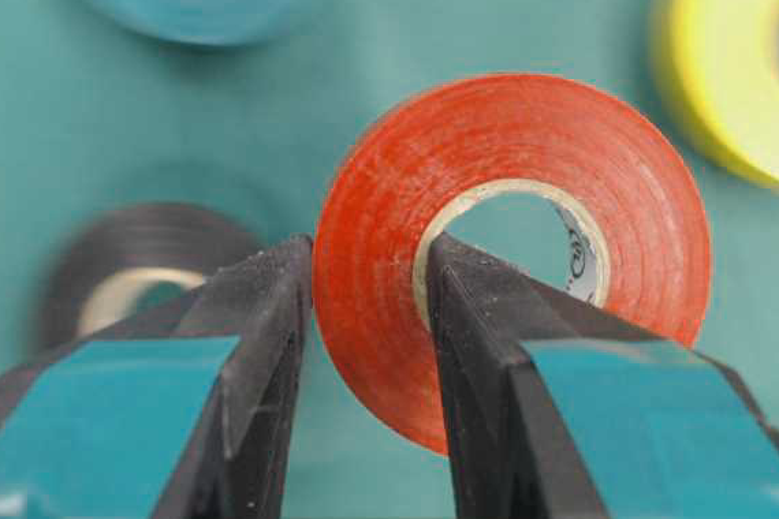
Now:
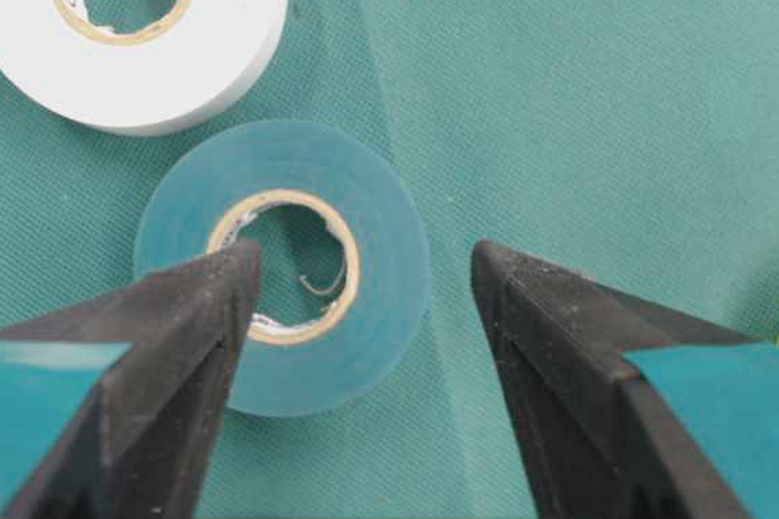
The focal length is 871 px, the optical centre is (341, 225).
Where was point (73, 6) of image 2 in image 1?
out of view
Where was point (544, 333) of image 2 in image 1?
on the gripper
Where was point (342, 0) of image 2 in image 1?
out of view
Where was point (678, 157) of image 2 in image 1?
out of view
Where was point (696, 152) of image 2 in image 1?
out of view
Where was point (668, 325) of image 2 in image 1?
on the gripper
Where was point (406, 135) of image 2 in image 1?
out of view
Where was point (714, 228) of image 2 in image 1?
out of view
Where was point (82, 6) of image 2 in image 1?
out of view
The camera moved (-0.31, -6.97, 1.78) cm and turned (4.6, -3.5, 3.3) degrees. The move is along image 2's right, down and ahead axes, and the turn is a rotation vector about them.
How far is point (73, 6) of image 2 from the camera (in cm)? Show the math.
Match in image 1: out of view, so can't triangulate
Depth by eye ≈ 21.4 cm
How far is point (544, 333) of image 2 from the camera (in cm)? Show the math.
Match in image 1: it moves with the camera, so can't triangulate
Depth by eye ≈ 10.9 cm
